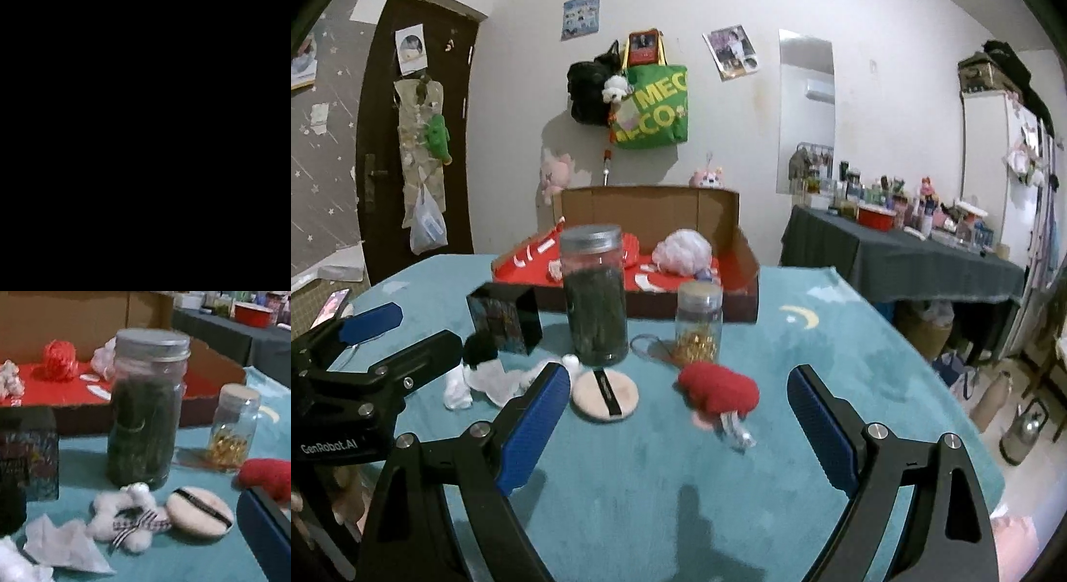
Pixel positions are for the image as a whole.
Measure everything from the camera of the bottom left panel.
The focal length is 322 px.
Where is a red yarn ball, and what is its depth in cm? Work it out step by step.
Pixel: (58, 359)
Edge pixels: (60, 340), (60, 381)
Size in the image = 381 - 340 = 41 px
True size ≈ 6.2 cm
Depth = focal length · true size / size in the image = 322 · 6.2 / 41 = 48.7 cm
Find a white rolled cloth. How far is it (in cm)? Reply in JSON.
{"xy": [15, 577], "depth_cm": 14.9}
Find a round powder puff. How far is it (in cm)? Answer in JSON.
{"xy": [199, 513], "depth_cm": 21.4}
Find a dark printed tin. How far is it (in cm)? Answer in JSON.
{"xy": [10, 453], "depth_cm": 21.4}
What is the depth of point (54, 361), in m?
0.46
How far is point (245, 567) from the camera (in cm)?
17.9
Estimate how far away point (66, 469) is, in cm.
28.1
